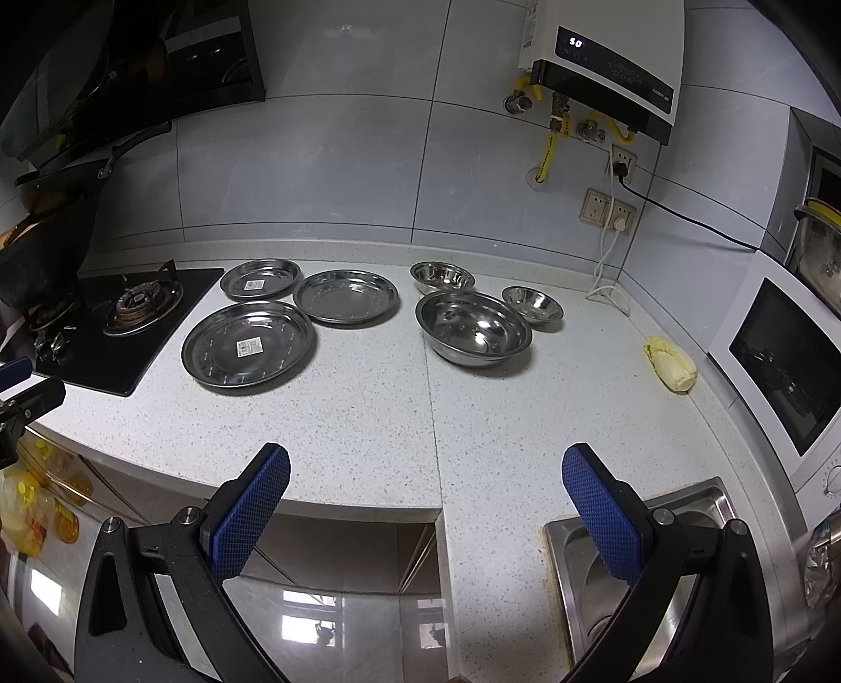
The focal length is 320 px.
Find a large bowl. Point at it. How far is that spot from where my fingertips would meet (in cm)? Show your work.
Where the fingertips would meet: at (424, 442), depth ≈ 12.9 cm
Large bowl: at (474, 329), depth ≈ 54.2 cm
Forward = object depth − fingertip depth = 54.2 − 12.9 = 41.3 cm
Right of the fingertips ≈ 8.9 cm
Down from the fingertips ≈ -7.8 cm
Distance = √(forward² + right² + down²) = √(41.3² + 8.9² + (-7.8)²) = 43.0 cm
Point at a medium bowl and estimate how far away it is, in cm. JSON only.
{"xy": [442, 277], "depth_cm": 66.7}
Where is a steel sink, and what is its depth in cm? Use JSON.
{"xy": [593, 585], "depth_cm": 23.2}
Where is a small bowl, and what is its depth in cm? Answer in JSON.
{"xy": [532, 305], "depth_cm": 64.1}
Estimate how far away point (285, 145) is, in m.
0.541
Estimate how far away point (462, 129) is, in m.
0.551
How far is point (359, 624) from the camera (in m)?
0.724
